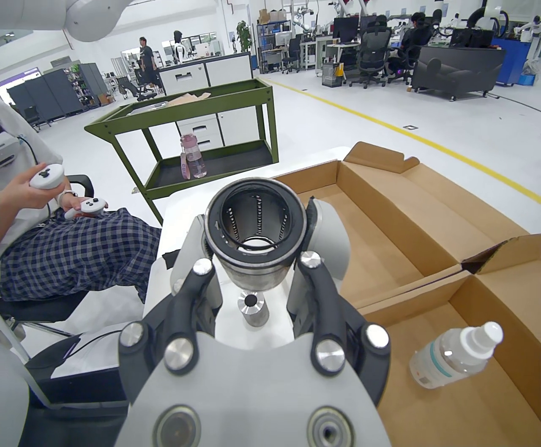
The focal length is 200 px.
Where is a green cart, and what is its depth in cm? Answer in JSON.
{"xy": [235, 158], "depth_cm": 115.2}
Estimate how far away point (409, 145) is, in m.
1.755
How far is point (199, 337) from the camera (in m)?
0.063
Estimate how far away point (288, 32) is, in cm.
488.3
